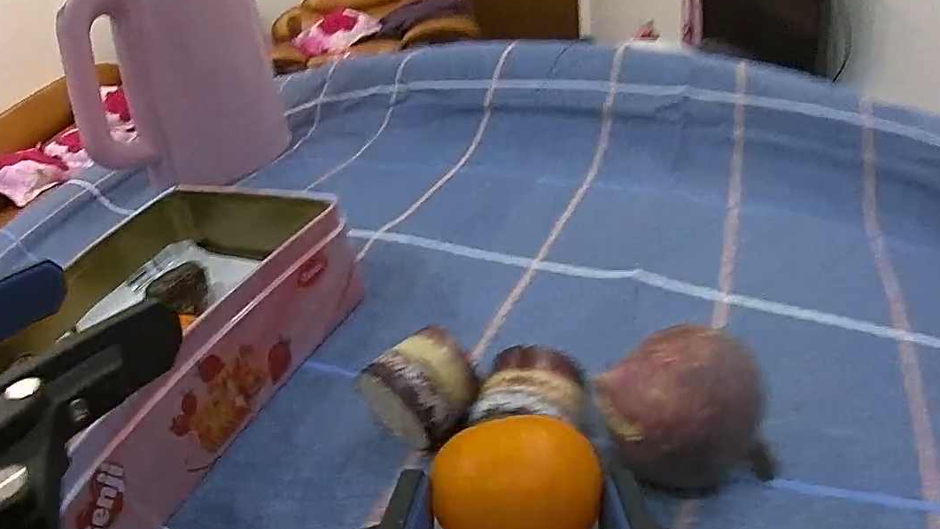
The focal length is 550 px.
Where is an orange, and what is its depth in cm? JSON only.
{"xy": [517, 487], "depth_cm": 10.8}
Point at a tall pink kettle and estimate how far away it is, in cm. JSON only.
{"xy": [198, 75], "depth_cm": 33.5}
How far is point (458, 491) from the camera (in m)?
0.111
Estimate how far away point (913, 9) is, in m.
0.883
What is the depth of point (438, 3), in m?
2.978
